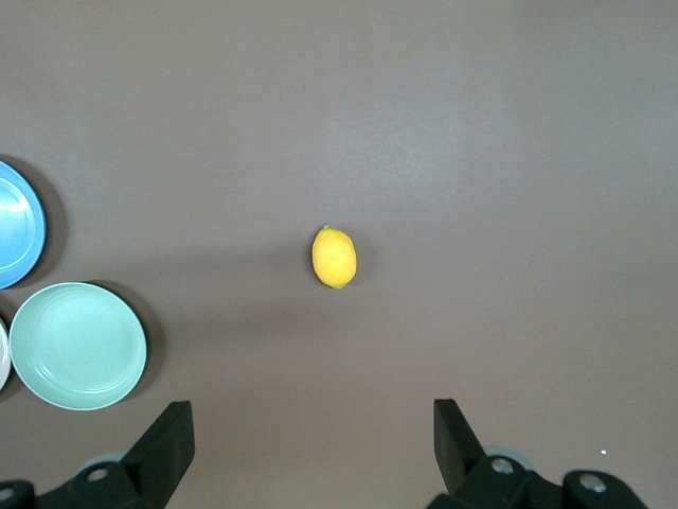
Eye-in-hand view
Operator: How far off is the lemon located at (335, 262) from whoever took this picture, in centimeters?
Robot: around 55.6 cm
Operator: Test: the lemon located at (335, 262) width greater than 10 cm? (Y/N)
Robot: N
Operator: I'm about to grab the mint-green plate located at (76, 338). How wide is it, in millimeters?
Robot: around 193 mm
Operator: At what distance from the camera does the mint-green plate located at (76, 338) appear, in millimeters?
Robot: around 613 mm
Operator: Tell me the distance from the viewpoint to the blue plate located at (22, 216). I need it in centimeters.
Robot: around 57.6 cm
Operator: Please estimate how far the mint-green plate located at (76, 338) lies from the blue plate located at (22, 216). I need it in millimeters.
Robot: around 192 mm
